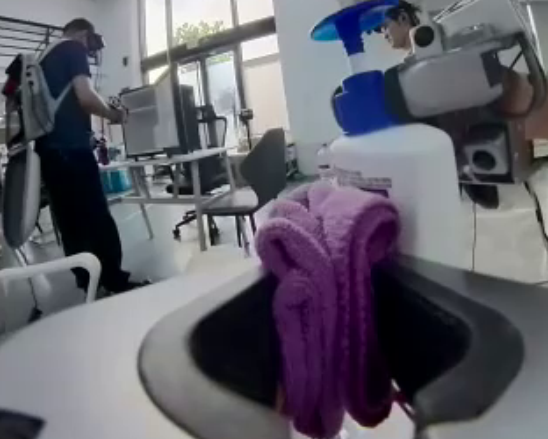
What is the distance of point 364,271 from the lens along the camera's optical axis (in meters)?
0.087

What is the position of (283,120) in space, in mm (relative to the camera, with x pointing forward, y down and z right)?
(4300, -1666, 137)

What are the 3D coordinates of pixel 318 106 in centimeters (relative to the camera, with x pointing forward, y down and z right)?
(367.6, -167.7, 65.4)

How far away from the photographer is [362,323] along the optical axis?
91 mm

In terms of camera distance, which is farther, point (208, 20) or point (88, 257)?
point (208, 20)

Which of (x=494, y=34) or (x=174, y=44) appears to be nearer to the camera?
(x=494, y=34)

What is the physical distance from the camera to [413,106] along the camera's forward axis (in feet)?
0.290

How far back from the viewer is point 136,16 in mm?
4311

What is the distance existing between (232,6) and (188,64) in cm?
146.0

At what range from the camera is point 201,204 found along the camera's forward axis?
169.0cm

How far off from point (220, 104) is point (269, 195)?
387.5 cm

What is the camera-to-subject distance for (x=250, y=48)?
4.043 metres

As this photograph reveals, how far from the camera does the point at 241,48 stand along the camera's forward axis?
4090 mm

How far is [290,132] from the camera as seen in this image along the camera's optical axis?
158.23 inches

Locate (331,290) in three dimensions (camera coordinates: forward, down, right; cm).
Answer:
(8.6, 2.3, 1.7)

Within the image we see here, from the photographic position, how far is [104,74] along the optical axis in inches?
190.41

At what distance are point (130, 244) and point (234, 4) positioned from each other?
14.120 ft

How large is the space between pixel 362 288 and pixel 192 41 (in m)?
5.752

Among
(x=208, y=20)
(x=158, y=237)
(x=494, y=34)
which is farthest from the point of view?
(x=208, y=20)

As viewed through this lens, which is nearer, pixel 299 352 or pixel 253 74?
pixel 299 352

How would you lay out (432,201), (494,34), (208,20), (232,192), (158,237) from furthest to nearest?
1. (208,20)
2. (158,237)
3. (232,192)
4. (494,34)
5. (432,201)

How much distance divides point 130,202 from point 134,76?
423.5cm

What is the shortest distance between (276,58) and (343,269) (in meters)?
4.689
